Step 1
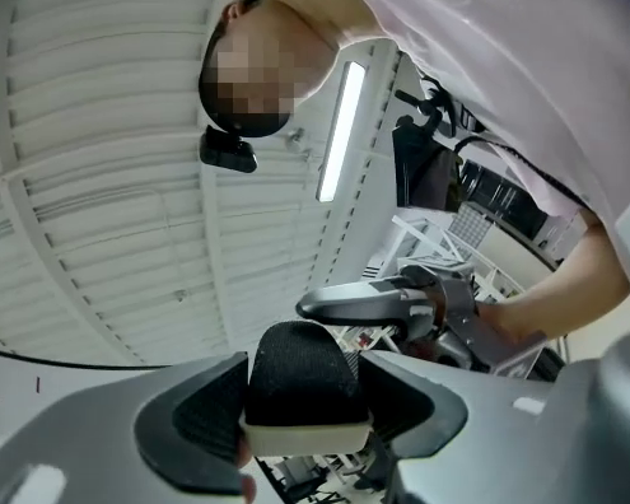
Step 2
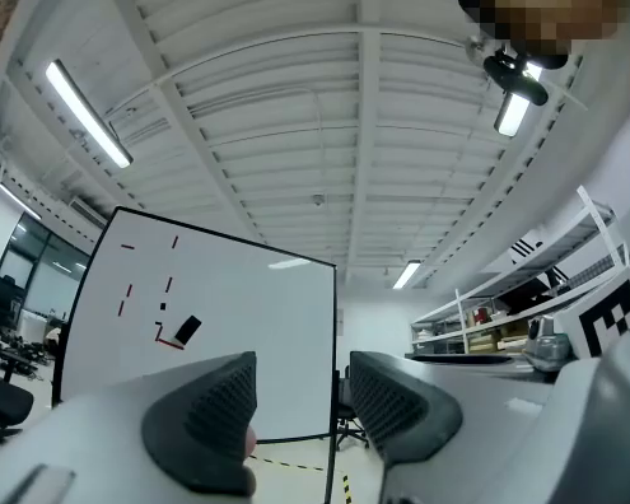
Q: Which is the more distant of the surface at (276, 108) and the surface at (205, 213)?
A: the surface at (205, 213)
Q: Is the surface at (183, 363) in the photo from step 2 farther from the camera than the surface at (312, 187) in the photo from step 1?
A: no
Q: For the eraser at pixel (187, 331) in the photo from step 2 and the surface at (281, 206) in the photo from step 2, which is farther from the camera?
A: the surface at (281, 206) in the photo from step 2
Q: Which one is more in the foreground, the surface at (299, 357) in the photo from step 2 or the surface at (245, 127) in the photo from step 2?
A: the surface at (299, 357) in the photo from step 2
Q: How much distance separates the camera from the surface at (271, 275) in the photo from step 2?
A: approximately 0.9 metres
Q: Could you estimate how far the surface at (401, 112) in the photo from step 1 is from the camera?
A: approximately 2.1 metres
